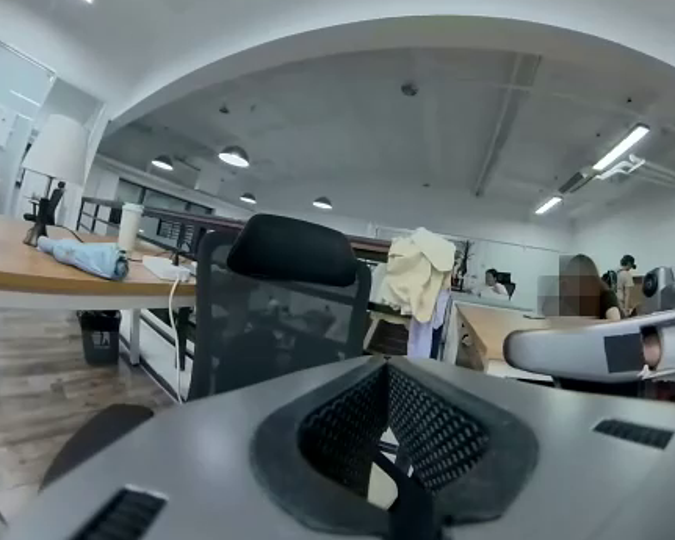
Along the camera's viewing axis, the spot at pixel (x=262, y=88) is 3336 millimeters out.
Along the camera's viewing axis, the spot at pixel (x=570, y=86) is 1437 millimeters out.
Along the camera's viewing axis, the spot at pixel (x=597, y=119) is 1602 millimeters out.
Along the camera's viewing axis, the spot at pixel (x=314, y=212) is 6619 millimeters out.
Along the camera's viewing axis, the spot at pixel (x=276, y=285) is 673 millimeters out.
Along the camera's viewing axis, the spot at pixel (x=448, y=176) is 4742 millimeters out.
